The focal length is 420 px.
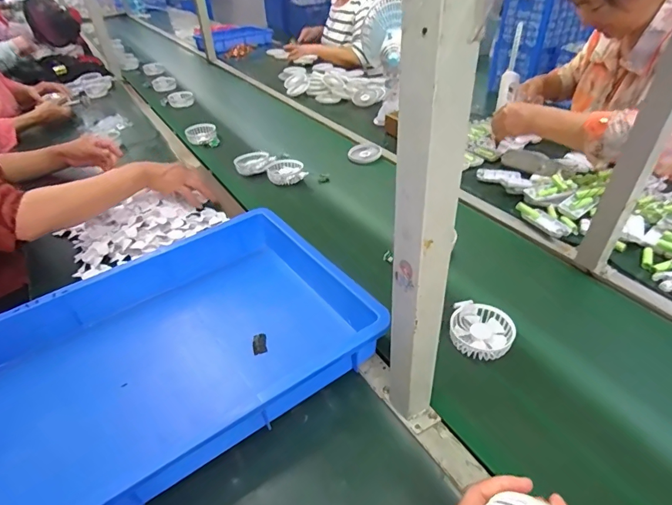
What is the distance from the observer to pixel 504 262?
76.9 centimetres

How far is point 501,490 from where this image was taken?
31.8 centimetres

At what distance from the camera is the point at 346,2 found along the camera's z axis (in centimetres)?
177.6

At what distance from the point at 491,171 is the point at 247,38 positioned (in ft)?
5.246

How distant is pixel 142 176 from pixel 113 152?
32.8cm

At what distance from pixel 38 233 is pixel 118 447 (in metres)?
0.432

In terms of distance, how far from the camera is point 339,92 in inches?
58.11

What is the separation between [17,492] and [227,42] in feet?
6.548

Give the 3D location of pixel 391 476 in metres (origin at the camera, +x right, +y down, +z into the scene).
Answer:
(0.065, 0.261, 0.470)

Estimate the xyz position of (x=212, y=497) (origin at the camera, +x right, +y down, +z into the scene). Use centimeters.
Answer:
(-14.3, 28.3, 46.3)

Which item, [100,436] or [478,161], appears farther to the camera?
[478,161]

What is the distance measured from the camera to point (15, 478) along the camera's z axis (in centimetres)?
52.3

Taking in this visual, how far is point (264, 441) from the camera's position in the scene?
0.509 m

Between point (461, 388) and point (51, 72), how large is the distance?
6.176 ft

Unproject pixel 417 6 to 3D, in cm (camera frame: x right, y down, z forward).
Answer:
(5.1, -15.3, 27.1)

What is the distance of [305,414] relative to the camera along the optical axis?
531 millimetres

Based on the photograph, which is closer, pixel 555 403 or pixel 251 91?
pixel 555 403

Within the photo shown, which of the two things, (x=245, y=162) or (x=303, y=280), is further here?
(x=245, y=162)

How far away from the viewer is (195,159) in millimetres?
1154

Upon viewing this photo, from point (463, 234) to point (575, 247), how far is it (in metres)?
0.193

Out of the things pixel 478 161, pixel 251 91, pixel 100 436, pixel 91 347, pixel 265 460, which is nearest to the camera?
pixel 265 460

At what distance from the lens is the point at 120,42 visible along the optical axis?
2.092 metres

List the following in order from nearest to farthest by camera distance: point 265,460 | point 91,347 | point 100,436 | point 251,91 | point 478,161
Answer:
point 265,460
point 100,436
point 91,347
point 478,161
point 251,91
